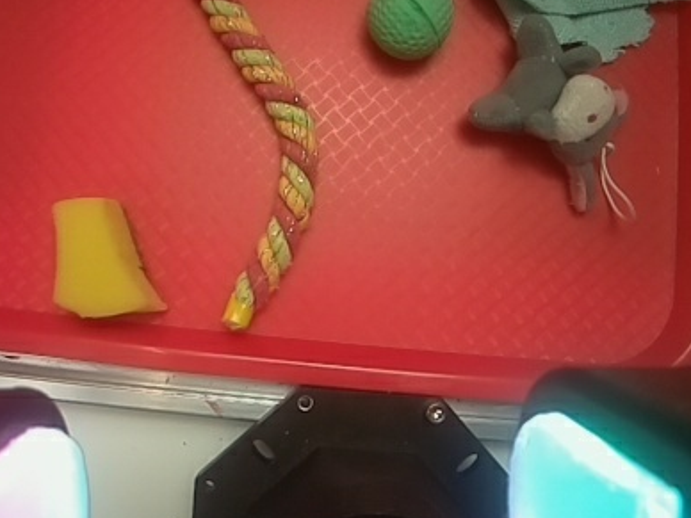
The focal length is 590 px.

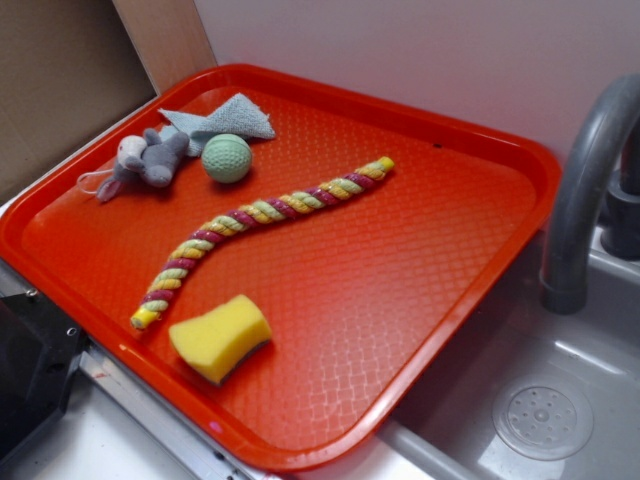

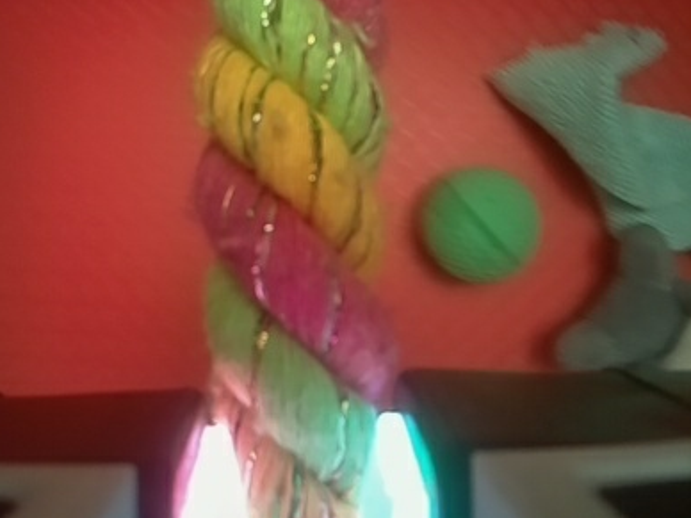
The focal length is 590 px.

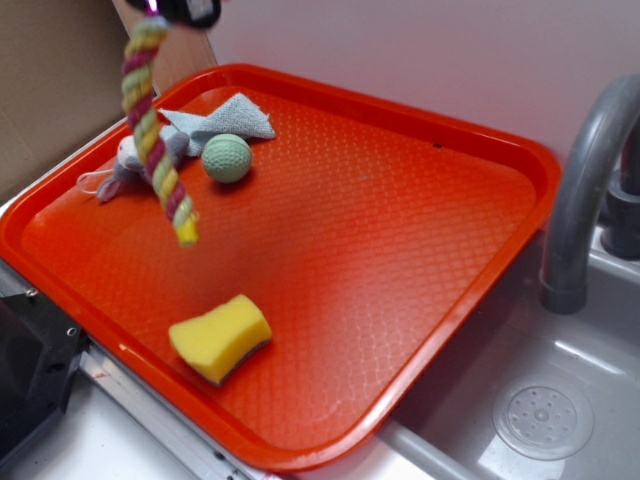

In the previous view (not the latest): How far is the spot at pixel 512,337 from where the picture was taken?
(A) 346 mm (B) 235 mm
(B)
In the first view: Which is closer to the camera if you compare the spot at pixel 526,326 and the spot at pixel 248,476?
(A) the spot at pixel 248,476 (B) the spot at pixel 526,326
(A)
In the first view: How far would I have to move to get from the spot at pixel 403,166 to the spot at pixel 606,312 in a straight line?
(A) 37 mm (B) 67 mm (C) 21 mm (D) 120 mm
(D)
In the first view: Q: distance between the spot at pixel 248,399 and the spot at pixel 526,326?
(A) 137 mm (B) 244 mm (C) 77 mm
(A)
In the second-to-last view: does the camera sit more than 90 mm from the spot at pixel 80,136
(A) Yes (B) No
(A)
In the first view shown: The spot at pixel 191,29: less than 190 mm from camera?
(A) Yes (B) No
(B)
